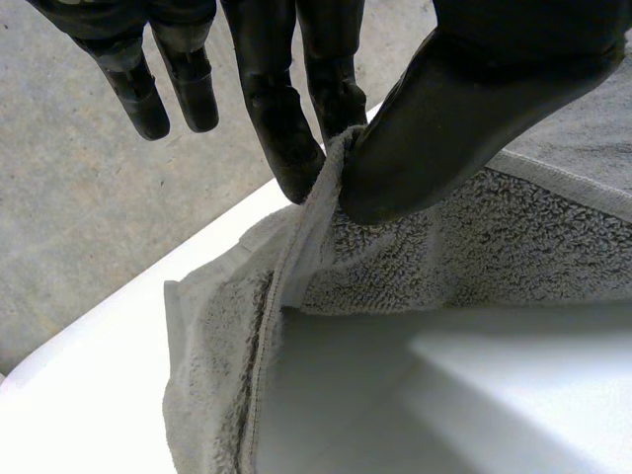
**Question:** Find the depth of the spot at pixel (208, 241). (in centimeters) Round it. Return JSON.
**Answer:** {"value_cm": 59}

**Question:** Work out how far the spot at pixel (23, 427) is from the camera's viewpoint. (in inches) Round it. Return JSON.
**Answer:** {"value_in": 15}

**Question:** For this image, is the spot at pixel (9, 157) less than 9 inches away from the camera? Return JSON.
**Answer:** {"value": false}

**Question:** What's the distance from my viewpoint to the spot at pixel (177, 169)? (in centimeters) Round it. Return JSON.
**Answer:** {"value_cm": 64}

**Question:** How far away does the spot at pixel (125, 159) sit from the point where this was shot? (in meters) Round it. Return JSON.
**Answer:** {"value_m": 0.60}

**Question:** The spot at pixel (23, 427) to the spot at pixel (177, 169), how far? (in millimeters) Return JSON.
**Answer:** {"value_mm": 401}

